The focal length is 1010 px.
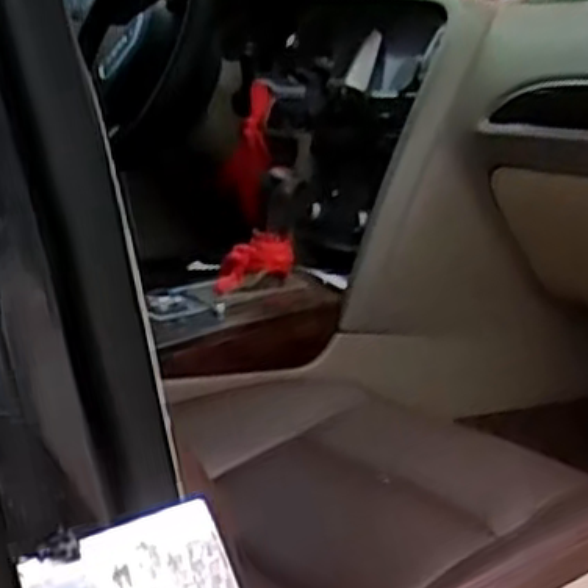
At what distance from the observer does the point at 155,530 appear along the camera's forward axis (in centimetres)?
15.7

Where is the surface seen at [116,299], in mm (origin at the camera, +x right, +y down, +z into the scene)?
(-53, 2, 309)

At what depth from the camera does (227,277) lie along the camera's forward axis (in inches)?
47.45

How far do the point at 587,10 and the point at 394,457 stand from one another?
56.1 cm

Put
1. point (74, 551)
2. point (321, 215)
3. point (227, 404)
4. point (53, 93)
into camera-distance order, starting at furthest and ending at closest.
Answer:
1. point (321, 215)
2. point (227, 404)
3. point (53, 93)
4. point (74, 551)

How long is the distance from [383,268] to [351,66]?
367 millimetres

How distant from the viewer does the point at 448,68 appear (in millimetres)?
1168

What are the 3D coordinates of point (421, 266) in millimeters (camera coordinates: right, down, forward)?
(150, -32, 1187)

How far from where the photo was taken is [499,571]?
2.330ft

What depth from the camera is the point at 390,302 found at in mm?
1198

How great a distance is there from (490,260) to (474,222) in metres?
0.049

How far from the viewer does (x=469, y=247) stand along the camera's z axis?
118.0 centimetres

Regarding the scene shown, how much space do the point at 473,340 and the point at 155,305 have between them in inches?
15.03

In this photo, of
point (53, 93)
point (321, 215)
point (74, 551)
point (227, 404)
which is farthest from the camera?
point (321, 215)

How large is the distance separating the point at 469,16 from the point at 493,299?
12.83 inches

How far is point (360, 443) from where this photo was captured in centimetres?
99.1

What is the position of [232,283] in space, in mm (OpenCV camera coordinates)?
(-72, -11, 1199)

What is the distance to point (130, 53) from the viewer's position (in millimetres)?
1460

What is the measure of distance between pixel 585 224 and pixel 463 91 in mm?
202

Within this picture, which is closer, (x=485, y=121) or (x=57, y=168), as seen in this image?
(x=57, y=168)

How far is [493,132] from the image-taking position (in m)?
1.136

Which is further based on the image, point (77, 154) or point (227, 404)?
point (227, 404)

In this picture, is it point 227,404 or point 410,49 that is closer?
point 227,404
